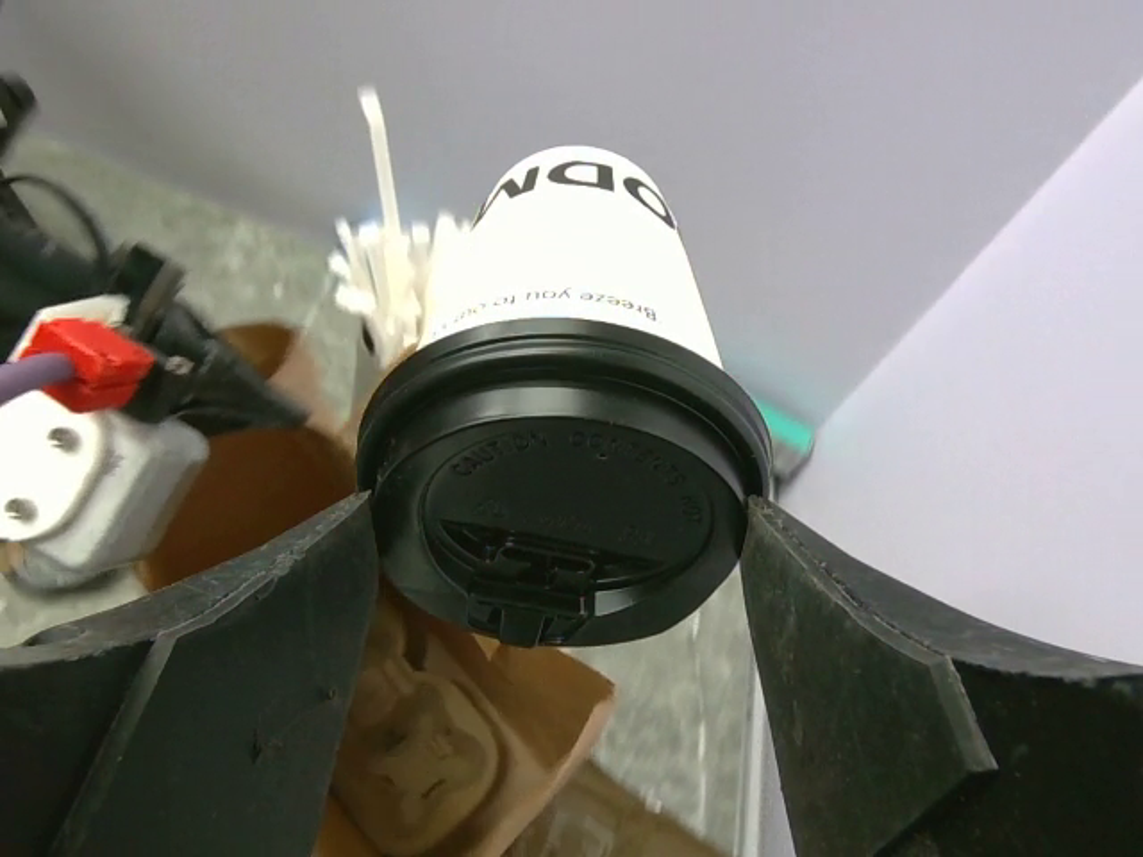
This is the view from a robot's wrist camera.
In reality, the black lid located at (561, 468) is 83 millimeters wide.
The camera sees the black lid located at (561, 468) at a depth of 131 millimeters.
